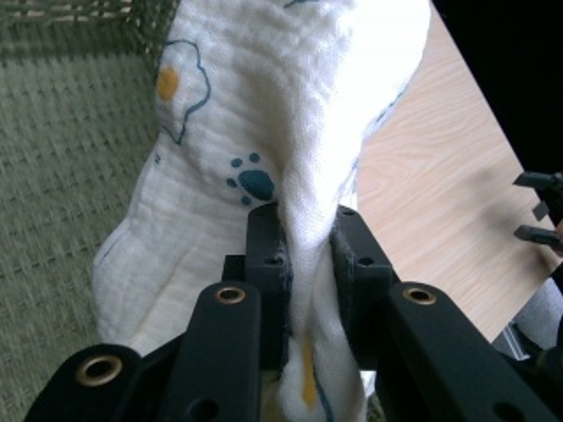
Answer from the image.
### Report the depth value at the point at (347, 336).
[A] 4.8 in
[B] 7.0 in
[C] 3.3 in
[C] 3.3 in

### Please compare the point at (224, 315) and the point at (458, 159) and say which is nearer to the camera.
[A] the point at (224, 315)
[B] the point at (458, 159)
[A] the point at (224, 315)

### Need to know the nearer one: the point at (350, 88) or the point at (204, 53).
[A] the point at (204, 53)
[B] the point at (350, 88)
[B] the point at (350, 88)

### Estimate the distance between the camera and the point at (345, 278).
[A] 1.3 in
[B] 2.0 in
[C] 3.3 in
[D] 5.2 in
[C] 3.3 in

### Along the viewing direction, how far away is the point at (11, 178)?
[A] 6.9 in
[B] 10.3 in
[B] 10.3 in

### From the point at (204, 53), how far is the point at (347, 336)?
[A] 0.8 in
[B] 1.4 in
[C] 2.3 in
[D] 3.8 in
[D] 3.8 in

